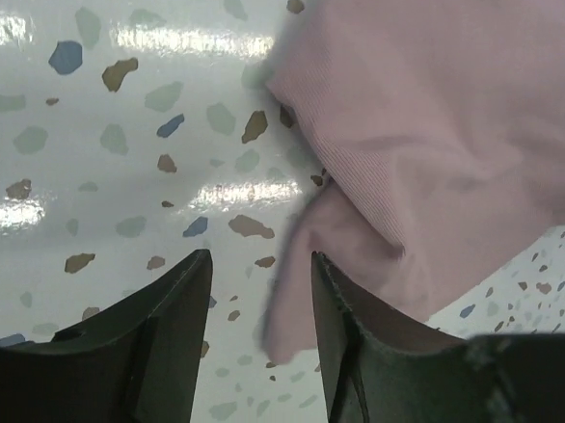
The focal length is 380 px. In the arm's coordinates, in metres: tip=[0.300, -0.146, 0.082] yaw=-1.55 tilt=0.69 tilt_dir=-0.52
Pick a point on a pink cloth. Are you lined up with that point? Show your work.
Pink cloth: pixel (430, 80)
Spot straight below the gripper: (214, 207)
Offset right in the image ≈ 0.143 m
Offset up in the image ≈ 0.072 m
Image right, in the arm's axes = (cos(yaw), sin(yaw)) = (cos(-1.55), sin(-1.55)) = (0.021, -1.000)
Image up, in the arm's axes = (-sin(yaw), cos(yaw)) = (1.000, 0.021)
Move = offset right × image right + offset up × image up = 0.143 × (0.021, -1.000) + 0.072 × (1.000, 0.021) = (0.075, -0.141) m
Target = tip + move = (0.300, -0.146) + (0.075, -0.141) = (0.375, -0.287) m
Length of the move = √(0.075² + (-0.141)²) = 0.160 m
Lined up (within 0.02 m)? 0.160 ≥ 0.02, so no
